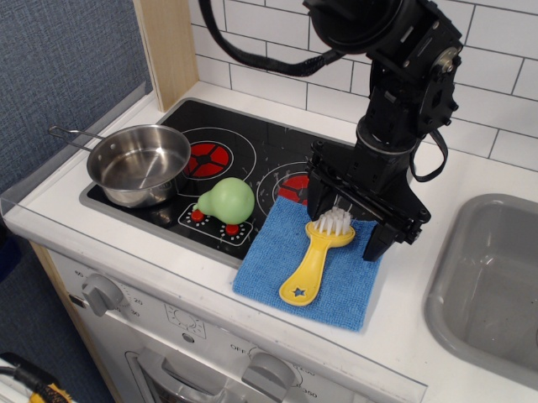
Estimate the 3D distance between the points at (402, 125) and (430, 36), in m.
0.066
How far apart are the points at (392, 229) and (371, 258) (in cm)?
4.1
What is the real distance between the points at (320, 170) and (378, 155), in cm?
6.2
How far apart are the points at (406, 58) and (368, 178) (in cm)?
11.0
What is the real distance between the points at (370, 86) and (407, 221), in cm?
10.3
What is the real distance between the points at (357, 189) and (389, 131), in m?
0.058
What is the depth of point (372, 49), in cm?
23.1
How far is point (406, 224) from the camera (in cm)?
37.1
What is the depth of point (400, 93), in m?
0.310
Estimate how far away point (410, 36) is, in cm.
26.3
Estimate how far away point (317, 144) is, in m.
0.389
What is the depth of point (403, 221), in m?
0.363
